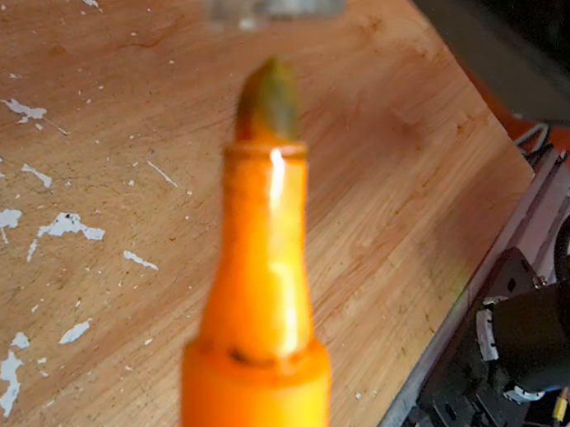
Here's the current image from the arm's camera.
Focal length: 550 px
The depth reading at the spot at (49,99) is 0.27 m.
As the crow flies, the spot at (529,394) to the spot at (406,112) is 0.22 m.
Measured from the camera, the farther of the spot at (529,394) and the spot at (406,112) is the spot at (406,112).
